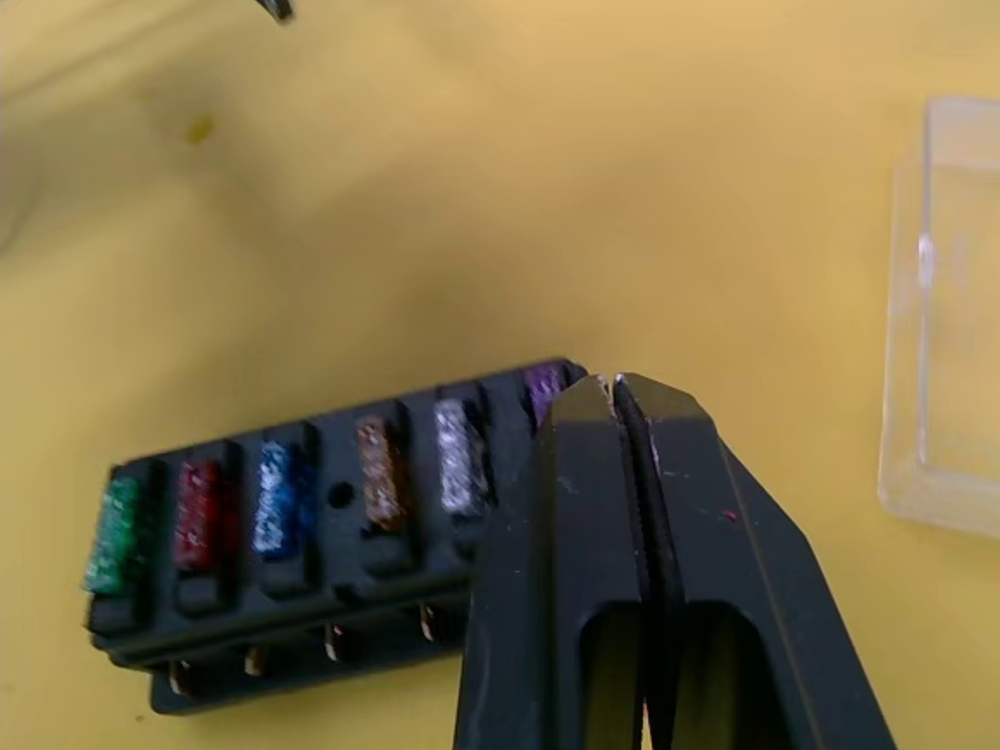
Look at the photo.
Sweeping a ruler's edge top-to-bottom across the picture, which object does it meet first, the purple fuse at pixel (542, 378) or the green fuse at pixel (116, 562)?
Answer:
the purple fuse
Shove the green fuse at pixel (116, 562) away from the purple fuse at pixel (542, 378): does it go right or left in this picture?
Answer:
left
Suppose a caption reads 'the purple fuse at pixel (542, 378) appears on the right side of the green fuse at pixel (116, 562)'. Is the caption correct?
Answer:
yes
